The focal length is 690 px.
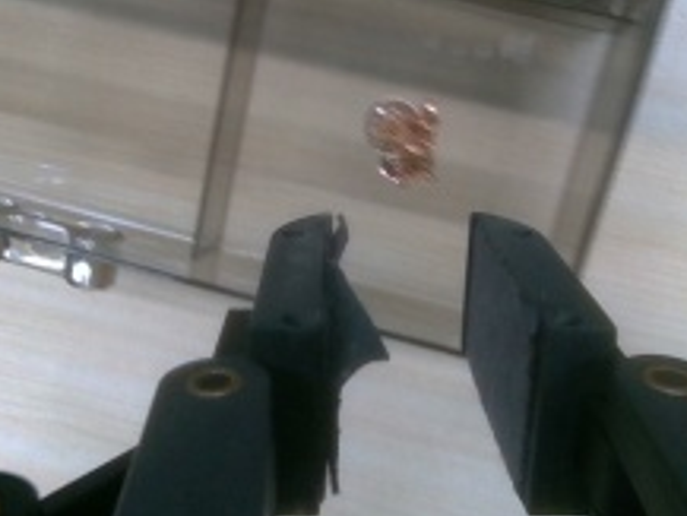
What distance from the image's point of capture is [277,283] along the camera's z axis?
0.086 metres

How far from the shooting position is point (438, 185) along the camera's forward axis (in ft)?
0.593

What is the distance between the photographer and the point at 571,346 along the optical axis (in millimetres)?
73

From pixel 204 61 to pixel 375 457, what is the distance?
118mm

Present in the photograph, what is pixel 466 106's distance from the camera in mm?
176

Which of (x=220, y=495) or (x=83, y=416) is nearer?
(x=220, y=495)

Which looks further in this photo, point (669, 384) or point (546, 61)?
point (546, 61)

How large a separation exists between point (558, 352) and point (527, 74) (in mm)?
118

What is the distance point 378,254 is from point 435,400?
0.142 ft

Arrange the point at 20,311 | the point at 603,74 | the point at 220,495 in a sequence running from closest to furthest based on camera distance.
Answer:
the point at 220,495
the point at 603,74
the point at 20,311

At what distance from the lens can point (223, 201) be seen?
0.187m

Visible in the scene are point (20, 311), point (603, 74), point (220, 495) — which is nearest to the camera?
point (220, 495)

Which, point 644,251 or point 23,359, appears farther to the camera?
point 23,359

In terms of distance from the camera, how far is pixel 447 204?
7.14 inches

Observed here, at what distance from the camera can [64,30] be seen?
0.601 feet

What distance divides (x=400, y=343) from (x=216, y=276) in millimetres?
54

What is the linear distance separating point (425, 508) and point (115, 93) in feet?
0.471

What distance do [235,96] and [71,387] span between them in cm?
9.7

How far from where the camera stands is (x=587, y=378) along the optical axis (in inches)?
2.90

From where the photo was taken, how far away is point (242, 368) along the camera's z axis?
7.4 centimetres

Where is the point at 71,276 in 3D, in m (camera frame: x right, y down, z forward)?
(-0.059, 0.004, 0.148)

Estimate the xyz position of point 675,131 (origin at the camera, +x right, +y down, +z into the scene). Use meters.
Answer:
(0.084, -0.032, 0.172)

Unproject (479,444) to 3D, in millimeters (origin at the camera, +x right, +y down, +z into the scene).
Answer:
(37, 51, 192)
